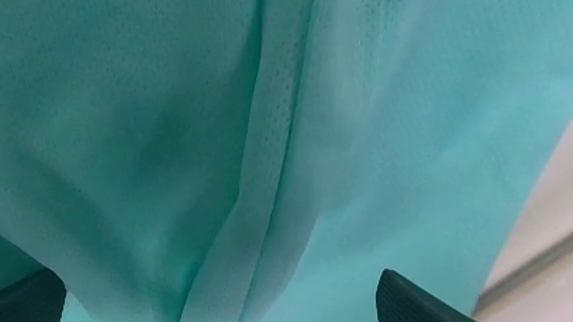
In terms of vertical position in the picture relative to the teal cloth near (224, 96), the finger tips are further down.
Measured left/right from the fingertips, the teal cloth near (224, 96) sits 0.3 centimetres right.
